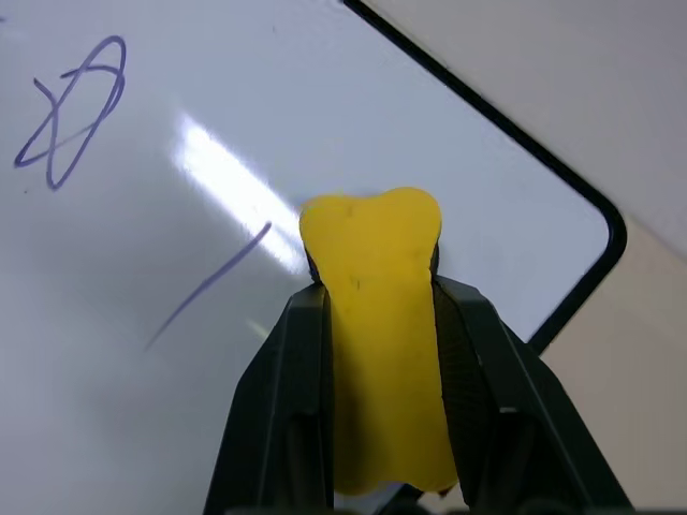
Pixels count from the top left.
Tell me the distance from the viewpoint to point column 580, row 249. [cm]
About 11.6 cm.

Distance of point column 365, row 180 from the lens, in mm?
About 125 mm.

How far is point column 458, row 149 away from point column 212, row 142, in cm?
About 7.5 cm.

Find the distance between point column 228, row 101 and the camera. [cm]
About 13.2 cm.

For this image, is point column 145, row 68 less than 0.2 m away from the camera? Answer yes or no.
Yes.

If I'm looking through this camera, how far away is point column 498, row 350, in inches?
About 2.7 in.

